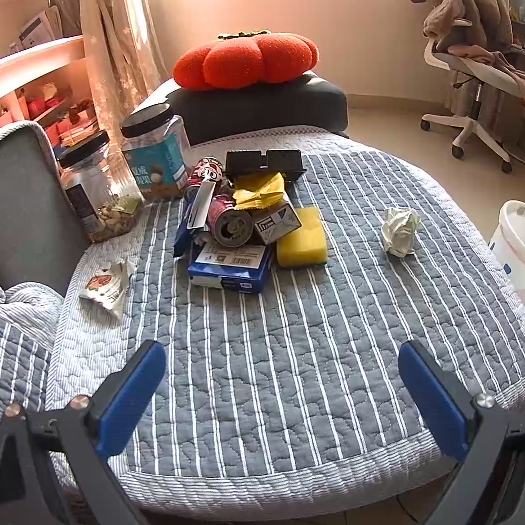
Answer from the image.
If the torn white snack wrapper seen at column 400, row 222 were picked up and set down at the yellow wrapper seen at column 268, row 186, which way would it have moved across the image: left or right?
Left.
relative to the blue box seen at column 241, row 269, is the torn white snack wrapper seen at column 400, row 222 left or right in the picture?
Right.
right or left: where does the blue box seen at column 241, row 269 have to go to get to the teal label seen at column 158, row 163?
Left.
